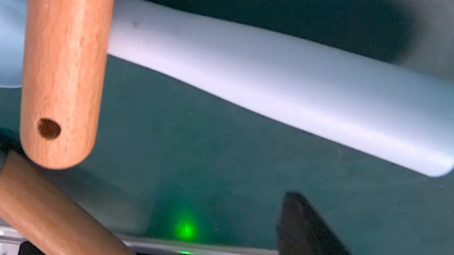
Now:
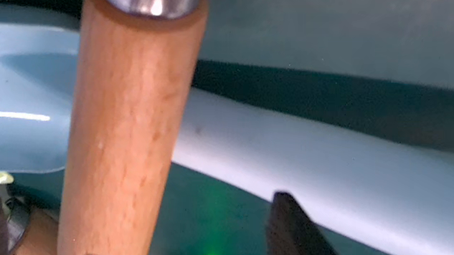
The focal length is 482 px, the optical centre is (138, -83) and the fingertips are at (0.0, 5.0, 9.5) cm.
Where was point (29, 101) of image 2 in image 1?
out of view
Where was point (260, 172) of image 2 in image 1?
[187, 59]
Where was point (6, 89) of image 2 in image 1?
out of view
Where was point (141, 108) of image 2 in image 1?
out of view
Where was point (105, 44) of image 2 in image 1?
out of view
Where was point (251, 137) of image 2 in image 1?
[177, 29]
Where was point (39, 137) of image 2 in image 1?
[6, 41]
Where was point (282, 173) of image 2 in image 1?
[206, 60]
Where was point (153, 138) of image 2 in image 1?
out of view
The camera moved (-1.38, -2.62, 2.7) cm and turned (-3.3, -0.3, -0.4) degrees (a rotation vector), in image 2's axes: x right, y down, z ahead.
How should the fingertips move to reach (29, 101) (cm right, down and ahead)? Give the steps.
Same point in image 1: out of view, so can't triangulate
Depth by eye ~ 12.1 cm
Right of the camera ~ -2.7 cm
Down from the camera ~ 4.3 cm
Offset = (right, down, depth) - fingertips = (-2.7, 4.3, 12.1) - (0.0, 5.0, 9.5) = (-2.7, -0.7, 2.6) cm
Would the fingertips close on that exact spot? no
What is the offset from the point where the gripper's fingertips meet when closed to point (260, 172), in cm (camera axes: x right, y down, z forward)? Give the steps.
Same point in image 1: (187, 59)
Lens distortion: small
Without the rotation = (187, 59) rotated by (3.3, 0.3, 0.4) degrees = (188, 30)
Disparity in y = 30 - 172 = -142 px
Pixels from centre = 30 - (-83) = 113 px
Depth = (focal length * move down - pixels from centre * move ahead) / disparity = (482 * (-2.62) - 113 * 2.7) / (-142) = (-1262.84 - 305.1) / (-142) = -1567.94 / (-142) = 11.0 cm
Right of the camera ~ 2.8 cm
Down from the camera ~ 5.4 cm
Offset = (right, down, depth) - fingertips = (2.8, 5.4, 11.0) - (0.0, 5.0, 9.5) = (2.8, 0.4, 1.5) cm
Would the fingertips close on that exact spot? maybe
